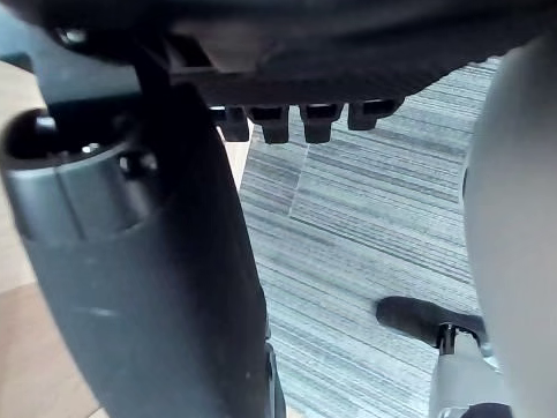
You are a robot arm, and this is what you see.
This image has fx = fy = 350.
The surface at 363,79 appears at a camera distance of 67 mm.
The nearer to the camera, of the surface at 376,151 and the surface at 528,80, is the surface at 528,80.
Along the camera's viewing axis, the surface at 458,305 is 573 mm out.
